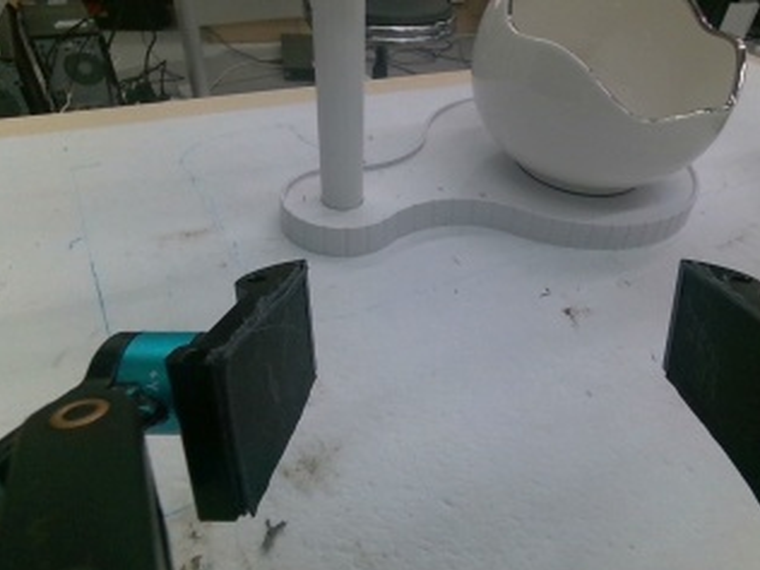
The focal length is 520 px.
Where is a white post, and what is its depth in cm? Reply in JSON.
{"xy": [340, 54], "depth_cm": 20.6}
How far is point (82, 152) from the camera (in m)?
0.288
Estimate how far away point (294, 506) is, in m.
0.154
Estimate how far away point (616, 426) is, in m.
0.189
